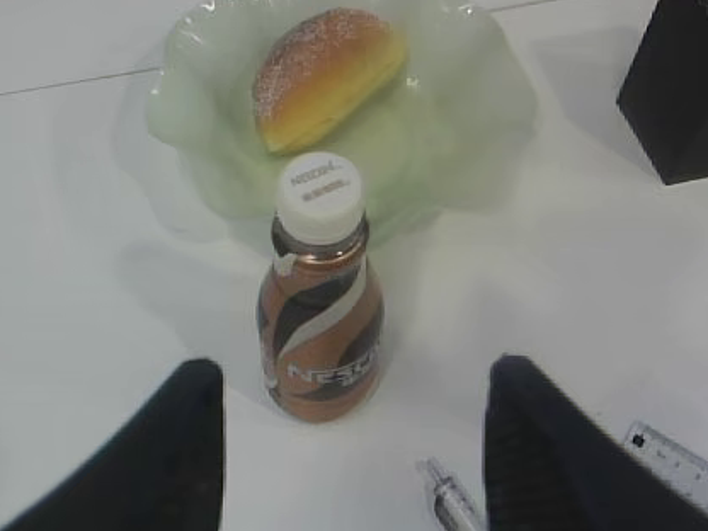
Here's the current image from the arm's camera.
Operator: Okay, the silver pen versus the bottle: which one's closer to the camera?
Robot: the bottle
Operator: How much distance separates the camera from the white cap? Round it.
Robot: approximately 29cm
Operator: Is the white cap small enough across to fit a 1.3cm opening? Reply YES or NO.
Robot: NO
